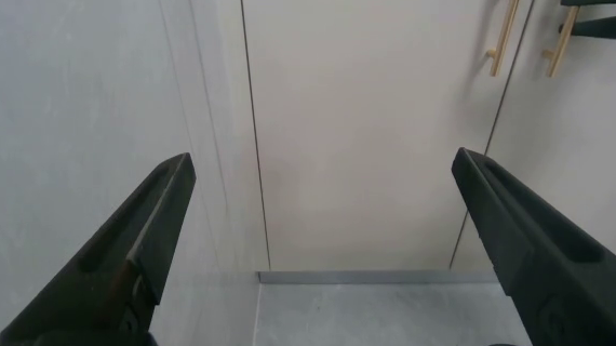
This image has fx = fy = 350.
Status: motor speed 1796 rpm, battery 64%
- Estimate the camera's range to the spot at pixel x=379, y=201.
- That's 69.2 centimetres.
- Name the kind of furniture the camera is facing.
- A pale cabinet or cupboard
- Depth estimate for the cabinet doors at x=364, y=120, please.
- Close to 59.0 centimetres.
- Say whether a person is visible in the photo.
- No, nobody is visible.
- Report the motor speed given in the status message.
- The motor speed is 1796 rpm.
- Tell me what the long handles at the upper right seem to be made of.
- They seem to be made of brass-coloured metal.
